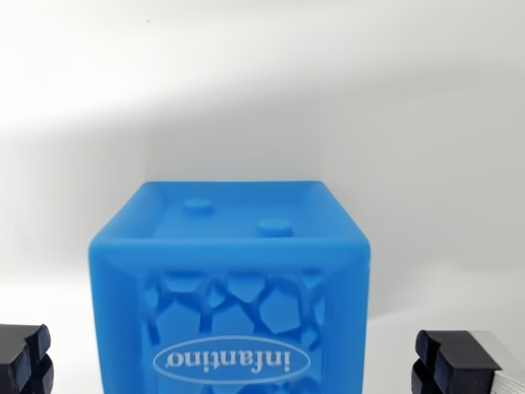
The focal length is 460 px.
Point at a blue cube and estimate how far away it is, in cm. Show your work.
Position in the image: (230, 285)
Opposite edges: (94, 308), (366, 308)
Apparent size = 366 - 94 = 272 px
Physical size: about 5.3 cm
Depth = focal length * physical size / apparent size = 460 * 5.3 / 272 = 9.0 cm
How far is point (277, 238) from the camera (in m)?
0.09
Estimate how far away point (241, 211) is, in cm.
11.1
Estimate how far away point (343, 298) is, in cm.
9.1
